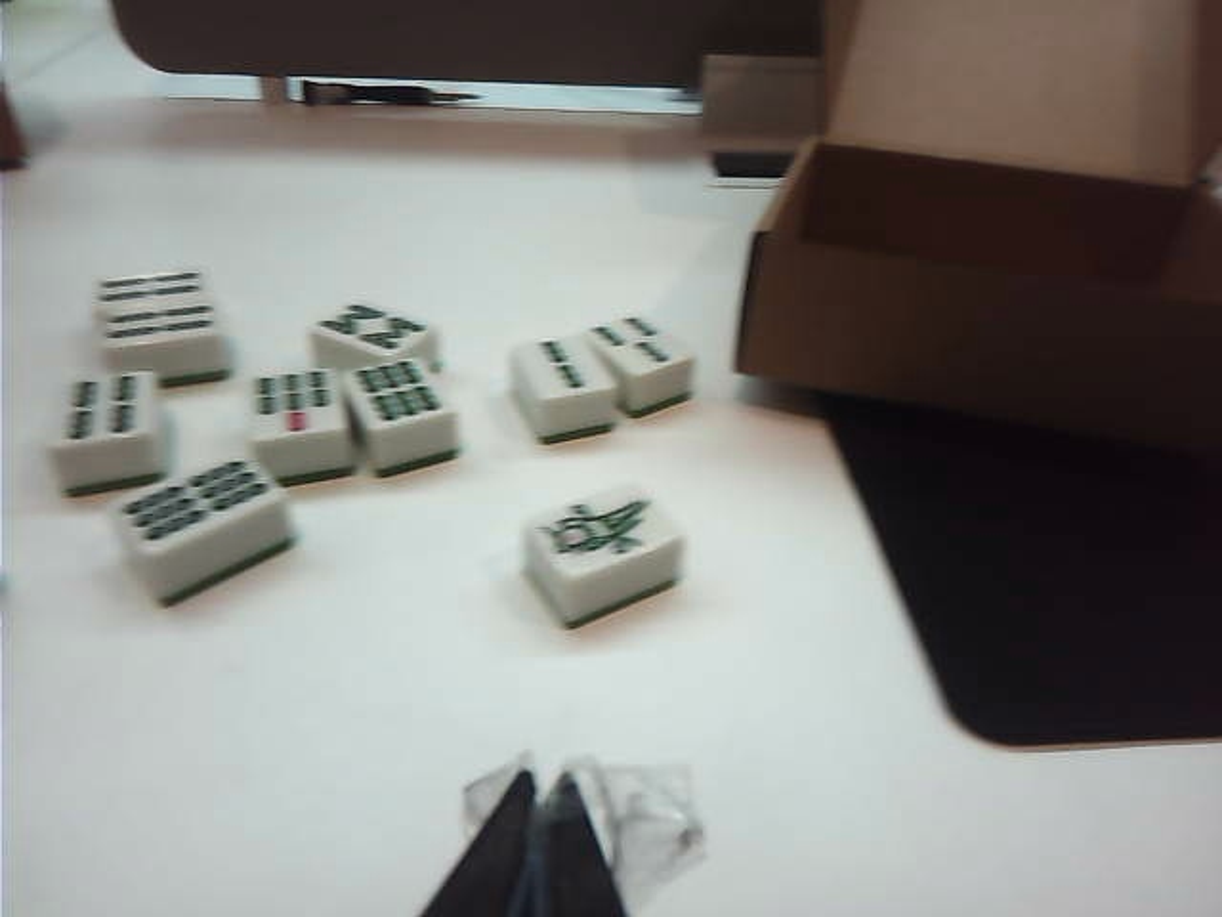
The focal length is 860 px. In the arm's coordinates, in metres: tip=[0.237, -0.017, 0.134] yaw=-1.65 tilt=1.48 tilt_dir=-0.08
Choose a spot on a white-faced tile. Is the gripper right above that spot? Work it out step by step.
White-faced tile: pixel (606, 551)
Going straight down, the gripper lands: below the image
Gap right in the image ≈ 0.002 m
Gap up in the image ≈ 0.148 m
Image right, in the arm's axes = (cos(yaw), sin(yaw)) = (cos(-1.65), sin(-1.65)) = (-0.079, -0.997)
Image up, in the arm's axes = (-sin(yaw), cos(yaw)) = (0.997, -0.079)
Move = gap right × image right + gap up × image up = 0.002 × (-0.079, -0.997) + 0.148 × (0.997, -0.079) = (0.147, -0.014) m
Target = tip + move = (0.237, -0.017) + (0.147, -0.014) = (0.384, -0.031) m
Distance to move = √(0.147² + (-0.014)²) = 0.148 m
Lined up (within 0.02 m)? 0.148 ≥ 0.02, so no
